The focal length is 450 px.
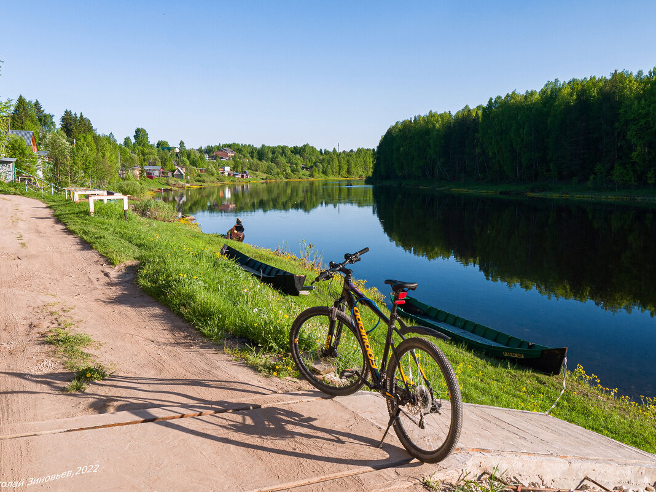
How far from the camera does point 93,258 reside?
1150 centimetres

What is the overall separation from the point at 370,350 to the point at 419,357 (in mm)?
653

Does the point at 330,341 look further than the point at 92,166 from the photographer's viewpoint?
No

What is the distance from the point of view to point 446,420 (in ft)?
10.7

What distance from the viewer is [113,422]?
3.73 m

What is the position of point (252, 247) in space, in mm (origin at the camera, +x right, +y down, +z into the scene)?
(-3916, 68, 23315)

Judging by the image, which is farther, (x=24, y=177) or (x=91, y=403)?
(x=24, y=177)

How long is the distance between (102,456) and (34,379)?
78.5 inches

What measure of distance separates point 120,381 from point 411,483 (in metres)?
3.20

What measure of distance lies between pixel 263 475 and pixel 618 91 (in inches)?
2729

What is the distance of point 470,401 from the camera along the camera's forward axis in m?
7.49

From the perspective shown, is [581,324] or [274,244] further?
[274,244]

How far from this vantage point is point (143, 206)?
27999 mm

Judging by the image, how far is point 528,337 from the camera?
1357cm

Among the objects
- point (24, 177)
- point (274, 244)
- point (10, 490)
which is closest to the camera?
point (10, 490)

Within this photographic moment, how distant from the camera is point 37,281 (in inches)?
359

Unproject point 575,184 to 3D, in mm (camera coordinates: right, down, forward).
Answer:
(34403, -8532, 61457)

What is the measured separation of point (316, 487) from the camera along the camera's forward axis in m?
3.01

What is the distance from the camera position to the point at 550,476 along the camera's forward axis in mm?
3511

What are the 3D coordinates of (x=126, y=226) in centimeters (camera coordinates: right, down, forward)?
(-695, -66, 1569)

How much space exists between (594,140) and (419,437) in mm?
69360

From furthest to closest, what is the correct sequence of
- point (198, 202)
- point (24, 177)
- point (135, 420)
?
point (198, 202) → point (24, 177) → point (135, 420)

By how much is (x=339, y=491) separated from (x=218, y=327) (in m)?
3.70
